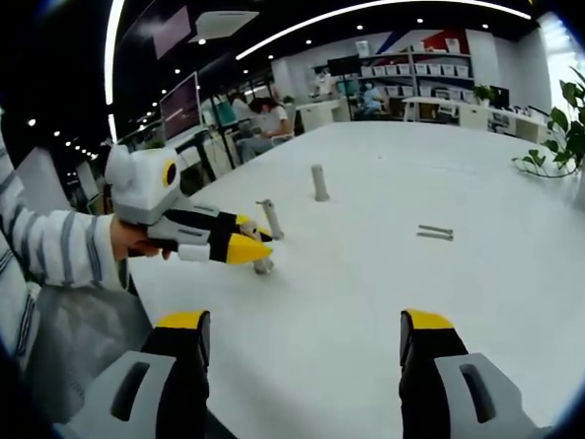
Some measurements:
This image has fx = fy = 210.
What's the range from the camera to the spot at <296, 358>, in millimetres?

157

What's the depth of the spot at <430, 224> in this frame, in millimetres?

252

Report the depth value at the spot at <454, 90>. Answer in millimetres.

2924

Tell me if the spot at <177, 118> is beyond 310 millimeters from the camera. Write 1 for yes and 0 for no.

1

Which one is more distant from the lens: the spot at <273, 72> or the spot at <425, 62>?

spot at <273, 72>

Find the distance between the spot at <296, 358> and the spot at <228, 192>. Answer in millimetres.

462

Find the distance between the spot at <228, 192> and the camera. Answer in millimetres.

538

